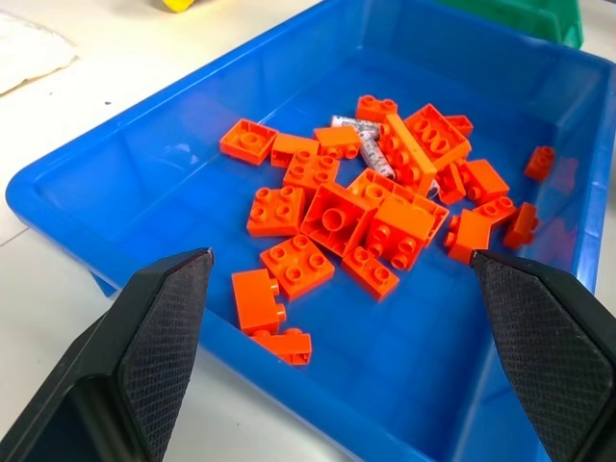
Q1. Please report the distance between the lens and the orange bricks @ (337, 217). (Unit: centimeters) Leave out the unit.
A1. 21.2

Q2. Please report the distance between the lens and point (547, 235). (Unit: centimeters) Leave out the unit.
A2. 21.3

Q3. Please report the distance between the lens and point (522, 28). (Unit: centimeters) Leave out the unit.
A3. 32.1

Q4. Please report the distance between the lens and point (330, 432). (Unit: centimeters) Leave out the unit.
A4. 11.1

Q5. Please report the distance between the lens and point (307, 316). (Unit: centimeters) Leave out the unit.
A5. 19.5

